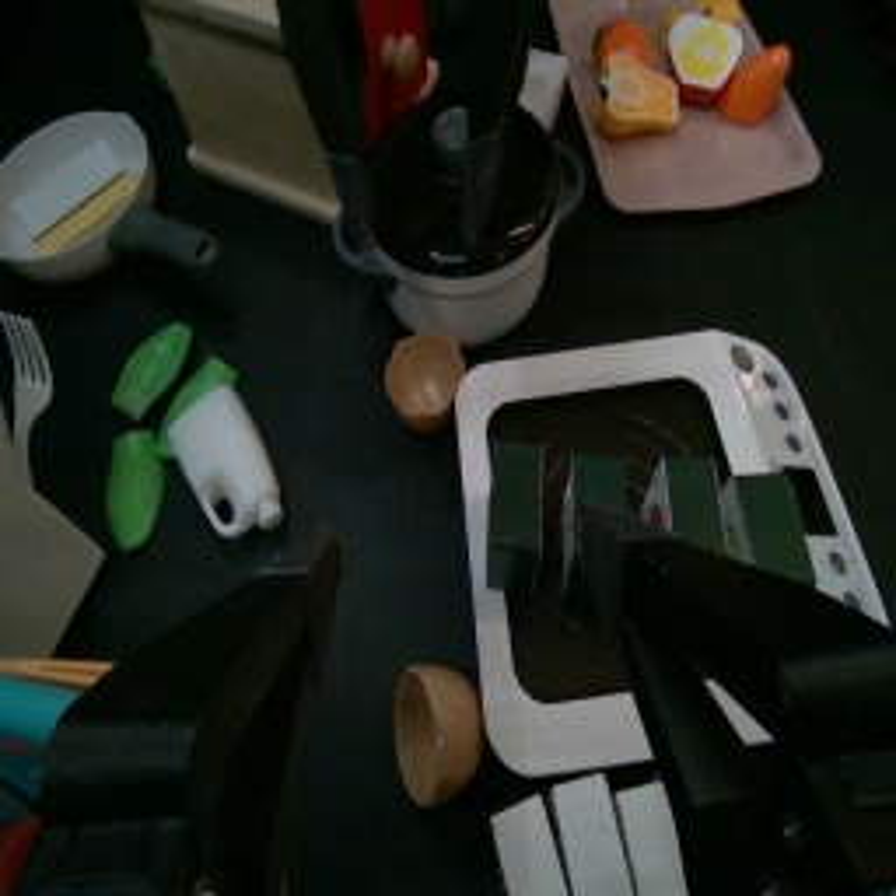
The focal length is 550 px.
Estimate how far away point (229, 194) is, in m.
0.39
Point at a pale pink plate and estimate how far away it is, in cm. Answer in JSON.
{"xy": [708, 162], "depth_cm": 36.7}
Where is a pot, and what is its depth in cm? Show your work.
Pixel: (131, 229)
Endpoints: (94, 112), (110, 265)
Span in pixels = √((110 - 94)² + (265 - 112)²) = 154 px
Actual span ≈ 10.0 cm
Distance from the camera = focal length · actual span / span in pixels = 550 · 10.0 / 154 = 35.7 cm
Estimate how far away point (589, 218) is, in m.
0.36
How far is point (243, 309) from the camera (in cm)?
34.8
